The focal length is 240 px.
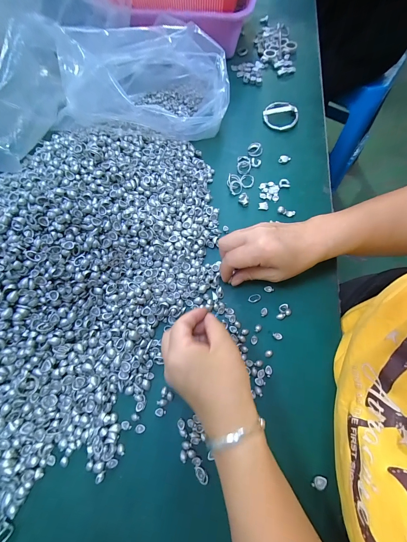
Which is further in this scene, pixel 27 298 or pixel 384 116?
pixel 384 116

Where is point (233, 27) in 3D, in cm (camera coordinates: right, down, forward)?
(5.2, -42.2, 41.2)

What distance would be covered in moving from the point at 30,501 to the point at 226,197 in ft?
1.39

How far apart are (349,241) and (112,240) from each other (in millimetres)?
279

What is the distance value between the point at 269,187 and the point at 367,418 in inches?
12.04

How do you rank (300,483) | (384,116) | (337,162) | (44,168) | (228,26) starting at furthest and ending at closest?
(384,116), (337,162), (228,26), (44,168), (300,483)

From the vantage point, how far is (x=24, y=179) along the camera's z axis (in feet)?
1.03

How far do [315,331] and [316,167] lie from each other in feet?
0.86

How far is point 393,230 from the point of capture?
26.1 cm

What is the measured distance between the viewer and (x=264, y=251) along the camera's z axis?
252mm

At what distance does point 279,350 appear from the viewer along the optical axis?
28.1cm

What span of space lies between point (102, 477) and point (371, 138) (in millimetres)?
1558

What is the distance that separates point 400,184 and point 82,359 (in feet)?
5.17

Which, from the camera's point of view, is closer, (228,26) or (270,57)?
(228,26)

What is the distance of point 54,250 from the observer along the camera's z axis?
28.9 cm

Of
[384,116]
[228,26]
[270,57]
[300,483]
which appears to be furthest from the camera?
[384,116]

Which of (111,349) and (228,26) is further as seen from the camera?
(228,26)

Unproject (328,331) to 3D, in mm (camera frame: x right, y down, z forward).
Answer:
(152, 74, 289)

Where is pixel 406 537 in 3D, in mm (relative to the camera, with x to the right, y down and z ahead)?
(109, 144, 129)

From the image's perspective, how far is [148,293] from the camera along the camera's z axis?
0.29 m

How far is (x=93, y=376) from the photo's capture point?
264 mm

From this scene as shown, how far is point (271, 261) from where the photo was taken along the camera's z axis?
0.26 metres

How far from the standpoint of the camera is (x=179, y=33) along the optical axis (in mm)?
351
